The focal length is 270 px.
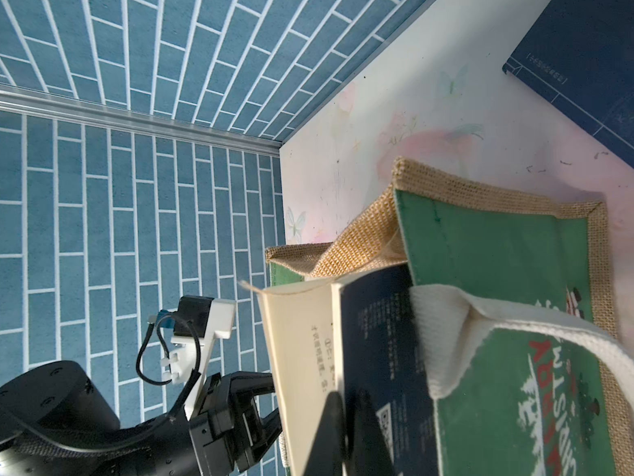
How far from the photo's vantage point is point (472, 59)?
0.313 m

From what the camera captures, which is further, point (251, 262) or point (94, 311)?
point (251, 262)

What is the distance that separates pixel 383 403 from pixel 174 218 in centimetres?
68.8

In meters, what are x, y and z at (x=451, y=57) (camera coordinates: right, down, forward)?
(0.171, -0.214, 0.337)

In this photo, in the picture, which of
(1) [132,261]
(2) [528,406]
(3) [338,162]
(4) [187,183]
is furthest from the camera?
(4) [187,183]

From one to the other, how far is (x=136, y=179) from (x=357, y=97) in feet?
1.662

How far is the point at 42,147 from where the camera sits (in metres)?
0.569

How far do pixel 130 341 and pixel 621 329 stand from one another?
0.761 meters

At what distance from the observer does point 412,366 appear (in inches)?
3.75

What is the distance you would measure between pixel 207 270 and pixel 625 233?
0.721 m

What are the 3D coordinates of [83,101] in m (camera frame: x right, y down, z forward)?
(-0.453, -0.249, 0.582)

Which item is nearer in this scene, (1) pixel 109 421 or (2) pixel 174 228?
(1) pixel 109 421

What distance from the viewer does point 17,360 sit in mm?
514

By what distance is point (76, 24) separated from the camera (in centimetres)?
41.7

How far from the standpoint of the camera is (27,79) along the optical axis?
51.7cm

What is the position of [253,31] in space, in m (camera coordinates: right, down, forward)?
(-0.095, -0.294, 0.434)

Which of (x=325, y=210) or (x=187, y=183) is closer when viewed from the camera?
(x=325, y=210)

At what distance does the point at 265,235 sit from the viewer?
0.782 m

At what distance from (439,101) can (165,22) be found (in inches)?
15.76

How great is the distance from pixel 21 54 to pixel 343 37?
1.615ft

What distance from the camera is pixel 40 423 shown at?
7.34 inches

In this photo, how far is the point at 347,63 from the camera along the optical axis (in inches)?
19.84

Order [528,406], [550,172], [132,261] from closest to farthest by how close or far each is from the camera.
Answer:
[528,406] < [550,172] < [132,261]
